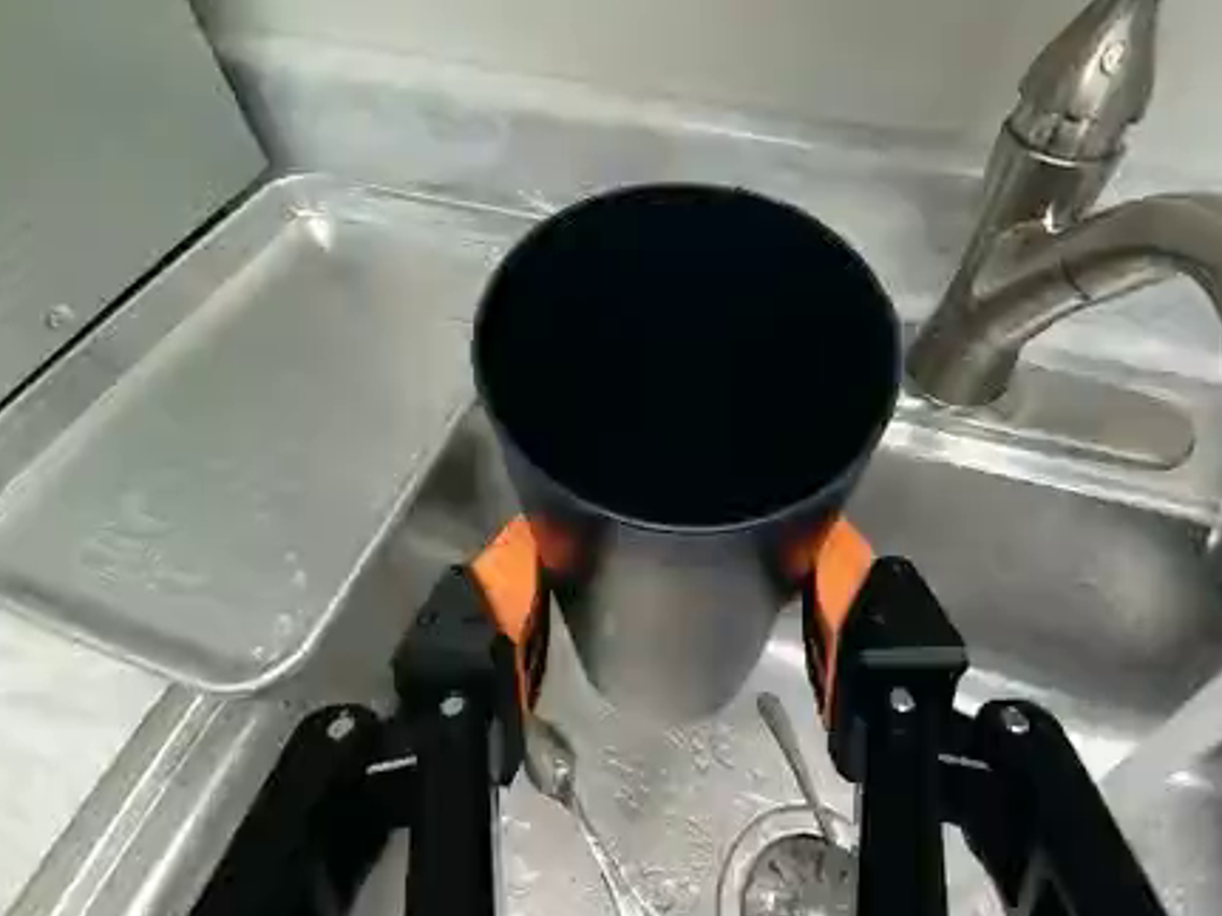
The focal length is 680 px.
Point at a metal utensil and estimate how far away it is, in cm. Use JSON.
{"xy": [545, 747], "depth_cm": 46.4}
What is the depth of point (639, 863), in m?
0.43
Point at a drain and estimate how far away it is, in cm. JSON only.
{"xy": [786, 883], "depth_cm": 43.2}
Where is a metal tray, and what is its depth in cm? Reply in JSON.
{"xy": [174, 500], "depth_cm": 34.8}
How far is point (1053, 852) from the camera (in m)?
0.10
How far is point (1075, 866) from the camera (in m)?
0.10
